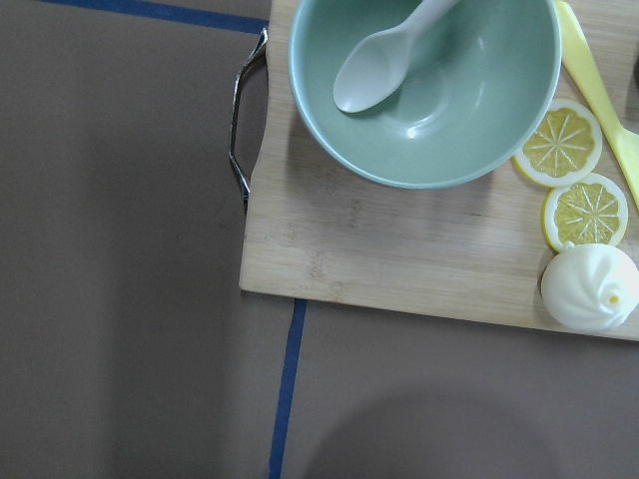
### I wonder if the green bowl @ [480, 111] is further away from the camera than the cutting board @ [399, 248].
no

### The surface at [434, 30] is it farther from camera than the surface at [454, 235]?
no

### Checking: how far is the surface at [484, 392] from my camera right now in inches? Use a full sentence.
Looking through the camera, the surface at [484, 392] is about 13.2 inches away.

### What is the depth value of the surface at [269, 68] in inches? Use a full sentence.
The surface at [269, 68] is at a depth of 11.9 inches.

